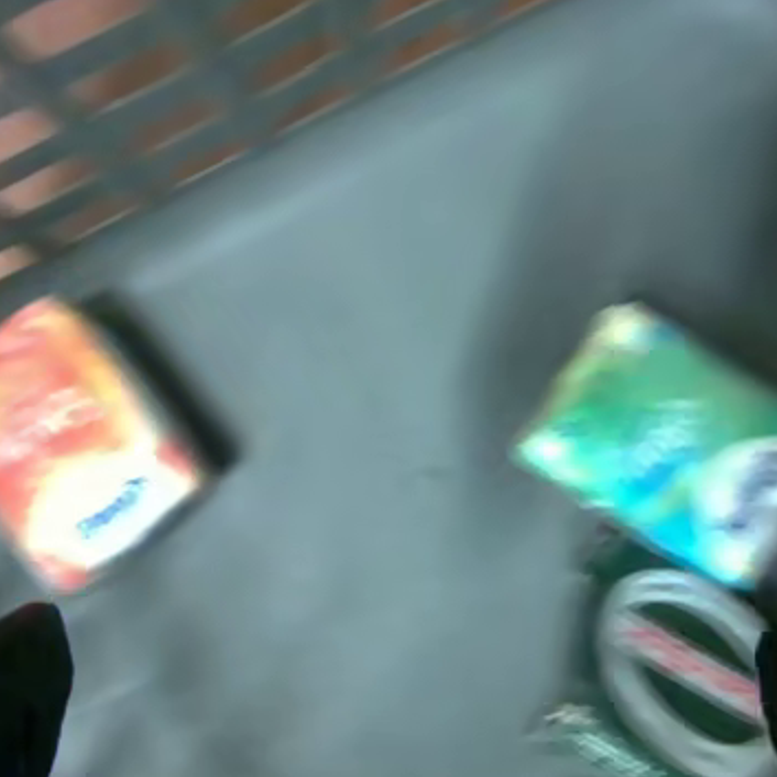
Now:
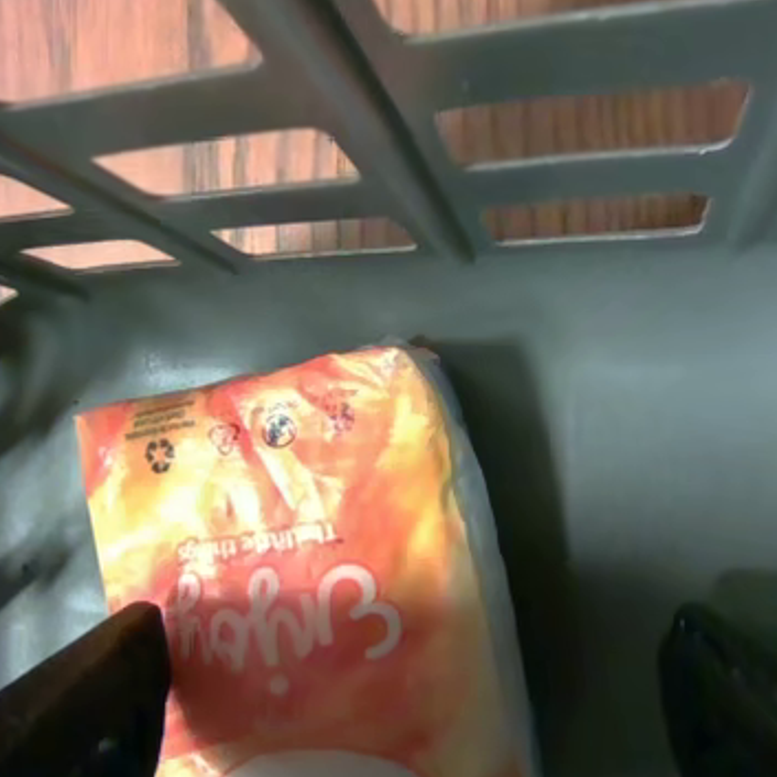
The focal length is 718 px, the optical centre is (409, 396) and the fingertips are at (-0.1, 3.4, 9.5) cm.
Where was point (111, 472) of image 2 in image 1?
out of view
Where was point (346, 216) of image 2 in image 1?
out of view
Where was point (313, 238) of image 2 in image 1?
out of view
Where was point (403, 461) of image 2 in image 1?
[65, 341]
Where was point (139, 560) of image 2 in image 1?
out of view
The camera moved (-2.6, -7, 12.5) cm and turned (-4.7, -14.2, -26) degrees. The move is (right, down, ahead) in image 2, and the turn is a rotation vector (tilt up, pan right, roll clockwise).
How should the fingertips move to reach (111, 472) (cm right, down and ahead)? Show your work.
Same point in image 1: out of view, so can't triangulate
Depth by eye ≈ 9.7 cm
Right of the camera = (x − centre x) × depth ÷ focal length = (111 − 409) × 9.7 ÷ 718 = -4.0 cm
Down from the camera = (y − centre y) × depth ÷ focal length = (472 − 396) × 9.7 ÷ 718 = 1.0 cm
From the fingertips = (right, down, depth) − fingertips = (-4.0, 1.0, 9.7) − (-0.1, 3.4, 9.5) = (-3.9, -2.4, 0.2) cm
Between the fingers? no
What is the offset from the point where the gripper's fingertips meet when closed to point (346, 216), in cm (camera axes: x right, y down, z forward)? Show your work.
Same point in image 1: out of view, so can't triangulate
Depth by eye ≈ 8.3 cm
Right of the camera = (x − centre x) × depth ÷ focal length = (346 − 409) × 8.3 ÷ 718 = -0.7 cm
Down from the camera = (y − centre y) × depth ÷ focal length = (216 − 396) × 8.3 ÷ 718 = -2.1 cm
From the fingertips = (right, down, depth) − fingertips = (-0.7, -2.1, 8.3) − (-0.1, 3.4, 9.5) = (-0.6, -5.5, -1.2) cm
Between the fingers? no
